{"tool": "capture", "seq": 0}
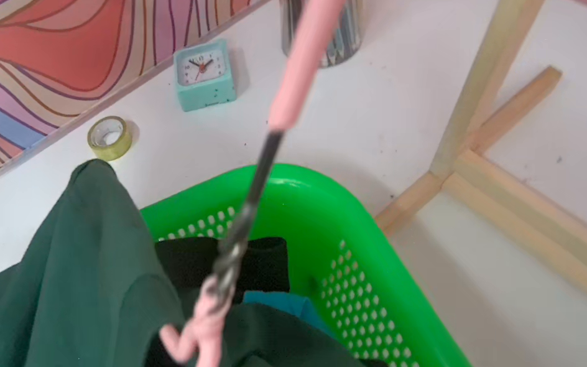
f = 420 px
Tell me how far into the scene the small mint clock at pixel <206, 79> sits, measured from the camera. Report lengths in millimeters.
422 mm

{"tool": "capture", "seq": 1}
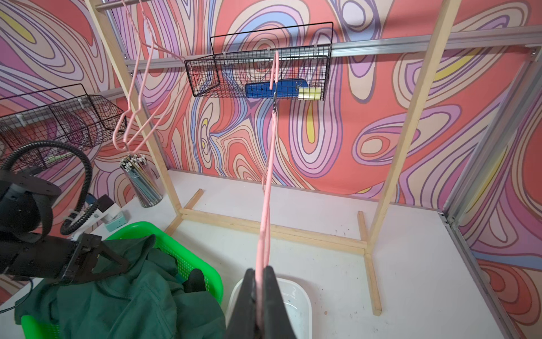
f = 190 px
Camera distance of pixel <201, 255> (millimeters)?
557 mm

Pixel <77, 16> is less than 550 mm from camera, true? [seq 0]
Yes

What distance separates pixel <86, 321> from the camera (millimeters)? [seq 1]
312 mm

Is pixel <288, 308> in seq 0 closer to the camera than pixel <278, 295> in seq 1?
No

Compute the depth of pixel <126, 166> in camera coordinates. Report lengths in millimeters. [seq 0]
402 mm

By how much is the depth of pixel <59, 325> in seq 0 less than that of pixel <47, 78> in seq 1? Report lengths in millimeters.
394 mm

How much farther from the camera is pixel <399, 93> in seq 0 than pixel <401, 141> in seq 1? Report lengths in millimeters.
100 mm

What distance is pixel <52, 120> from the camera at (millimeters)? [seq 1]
581 mm

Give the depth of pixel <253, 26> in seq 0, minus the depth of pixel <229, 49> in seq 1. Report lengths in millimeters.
-120 mm

